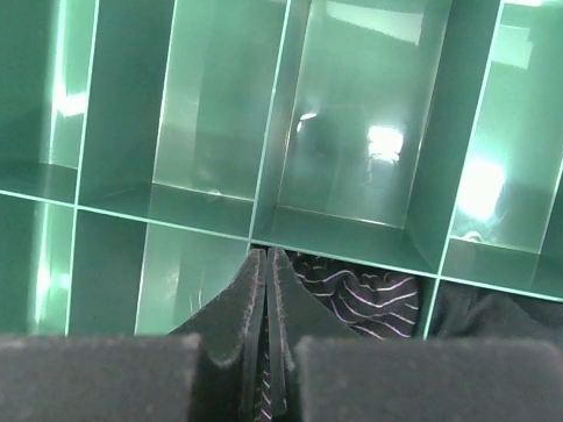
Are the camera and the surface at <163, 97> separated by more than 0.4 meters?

no

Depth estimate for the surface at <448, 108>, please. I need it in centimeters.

16 centimeters

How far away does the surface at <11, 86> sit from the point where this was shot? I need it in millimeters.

185 millimeters

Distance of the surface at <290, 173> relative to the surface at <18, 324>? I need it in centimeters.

15 centimeters

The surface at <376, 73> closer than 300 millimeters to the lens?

yes

